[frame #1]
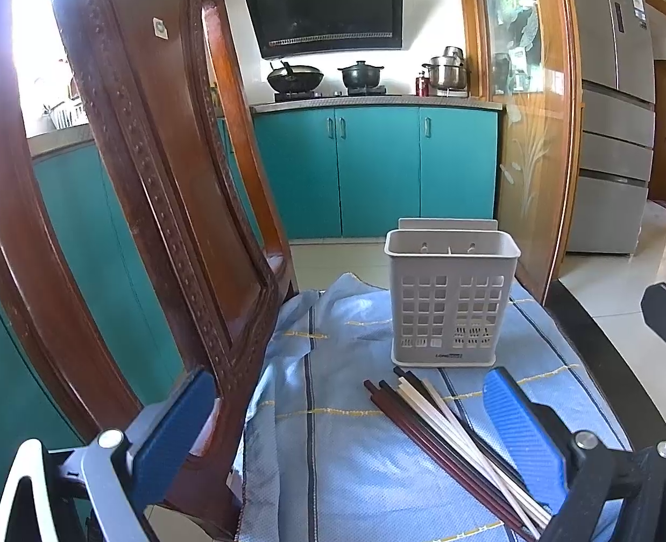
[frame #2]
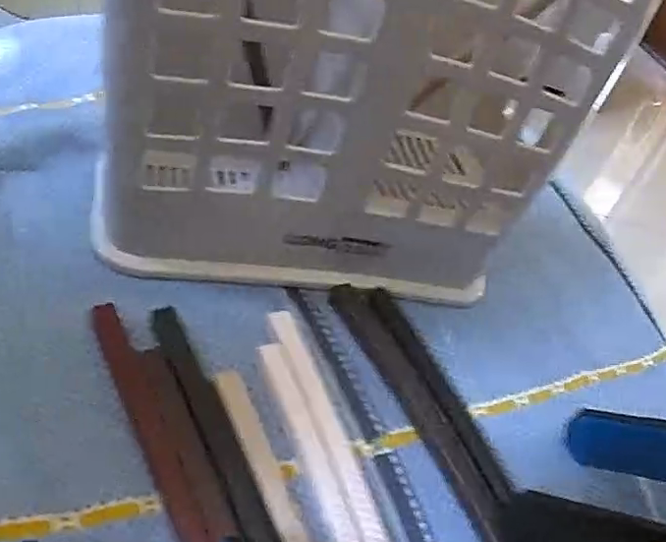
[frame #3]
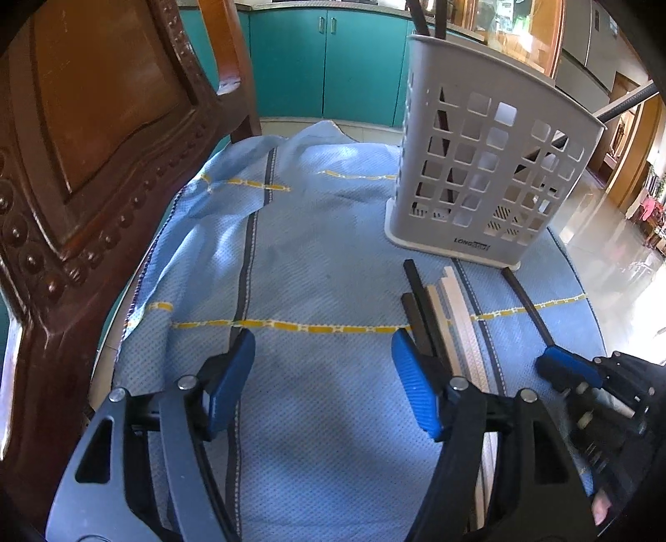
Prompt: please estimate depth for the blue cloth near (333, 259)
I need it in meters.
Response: roughly 0.178 m

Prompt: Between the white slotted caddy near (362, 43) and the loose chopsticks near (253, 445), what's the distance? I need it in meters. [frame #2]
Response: roughly 0.097 m

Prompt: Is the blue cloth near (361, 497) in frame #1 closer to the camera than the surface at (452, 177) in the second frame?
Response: no

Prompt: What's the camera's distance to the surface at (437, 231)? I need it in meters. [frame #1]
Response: roughly 0.369 m

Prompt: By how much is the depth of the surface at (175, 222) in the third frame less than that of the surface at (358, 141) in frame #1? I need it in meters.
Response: 1.352 m

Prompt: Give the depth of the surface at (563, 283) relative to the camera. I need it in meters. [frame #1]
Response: roughly 1.282 m

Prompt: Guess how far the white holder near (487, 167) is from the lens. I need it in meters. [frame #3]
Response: roughly 0.125 m

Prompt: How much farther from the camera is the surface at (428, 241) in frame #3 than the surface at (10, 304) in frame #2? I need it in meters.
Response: 0.044 m

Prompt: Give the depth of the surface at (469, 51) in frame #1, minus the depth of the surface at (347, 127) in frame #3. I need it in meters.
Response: 0.295 m

